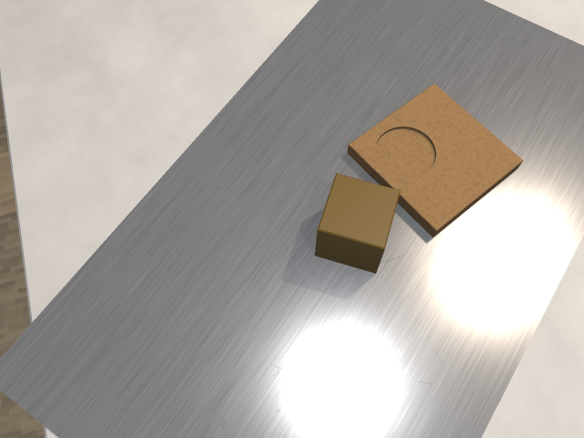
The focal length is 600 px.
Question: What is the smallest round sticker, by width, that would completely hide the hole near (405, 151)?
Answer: 1.8 in

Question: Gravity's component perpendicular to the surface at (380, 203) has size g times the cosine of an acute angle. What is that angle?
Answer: 0°

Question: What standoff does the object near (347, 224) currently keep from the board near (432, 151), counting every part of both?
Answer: 0.5 in

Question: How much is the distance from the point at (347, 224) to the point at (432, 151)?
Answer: 4.3 in

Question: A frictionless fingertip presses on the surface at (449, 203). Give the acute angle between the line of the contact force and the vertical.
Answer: 0°

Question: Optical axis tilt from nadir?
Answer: 26°

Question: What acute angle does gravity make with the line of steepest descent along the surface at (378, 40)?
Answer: 90°

